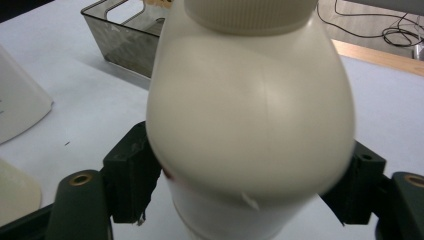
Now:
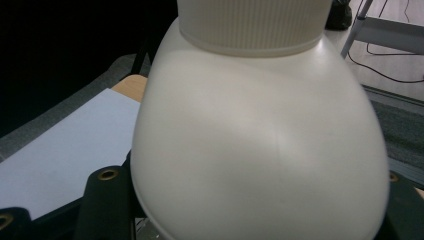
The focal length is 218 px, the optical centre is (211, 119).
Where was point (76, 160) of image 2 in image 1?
[63, 22]
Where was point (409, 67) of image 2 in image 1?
[371, 25]
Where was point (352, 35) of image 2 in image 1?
out of view
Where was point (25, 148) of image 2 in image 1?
[17, 16]
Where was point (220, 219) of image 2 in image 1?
out of view
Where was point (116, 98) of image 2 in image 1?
out of view
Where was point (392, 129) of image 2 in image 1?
hidden
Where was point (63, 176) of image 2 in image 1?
[53, 29]
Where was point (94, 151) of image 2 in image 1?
[77, 17]
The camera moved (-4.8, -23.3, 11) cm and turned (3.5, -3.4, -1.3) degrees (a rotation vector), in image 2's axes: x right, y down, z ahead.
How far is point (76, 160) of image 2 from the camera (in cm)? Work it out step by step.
In image 1: (63, 22)
Lens distortion: small
Corrected for the turn = (63, 22) rotated by (-3.5, 3.4, 1.3) degrees = (86, 38)
Disparity in y = 38 − 160 = -122 px
Pixels from centre = 38 − 119 = -81 px
Depth = (focal length × move down − pixels from centre × move ahead) / disparity = (218 × (-23.3) − (-81) × 11) / (-122) = (-5079.4 − (-891)) / (-122) = -4188.4 / (-122) = 34.3 cm
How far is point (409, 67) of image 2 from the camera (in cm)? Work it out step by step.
In image 1: (371, 25)
Lens distortion: small
Corrected for the turn = (371, 25) rotated by (-3.5, 3.4, 1.3) degrees = (390, 40)
Disparity in y = 40 − 67 = -27 px
Pixels from centre = 40 − 119 = -79 px
Depth = (focal length × move down − pixels from centre × move ahead) / disparity = (218 × (-23.3) − (-79) × 11) / (-27) = (-5079.4 − (-869)) / (-27) = -4210.4 / (-27) = 155.9 cm
